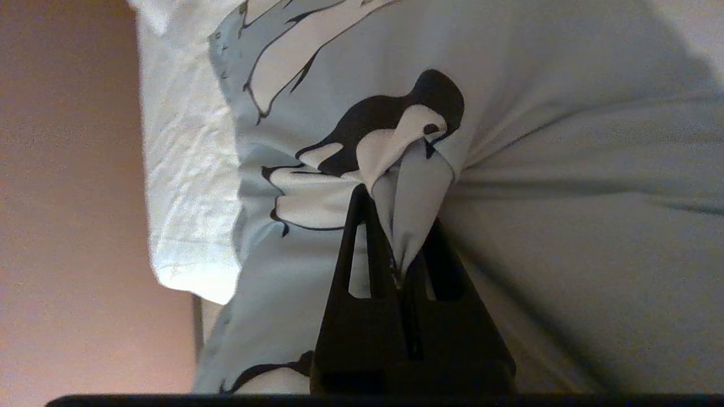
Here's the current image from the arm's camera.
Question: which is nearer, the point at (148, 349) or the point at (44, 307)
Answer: the point at (44, 307)

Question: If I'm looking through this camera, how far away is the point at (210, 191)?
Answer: roughly 0.85 m

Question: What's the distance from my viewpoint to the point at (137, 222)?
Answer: roughly 1.74 m

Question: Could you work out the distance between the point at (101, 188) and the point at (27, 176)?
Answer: roughly 0.25 m

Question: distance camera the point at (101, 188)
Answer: roughly 1.63 m

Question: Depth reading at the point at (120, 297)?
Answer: roughly 1.67 m

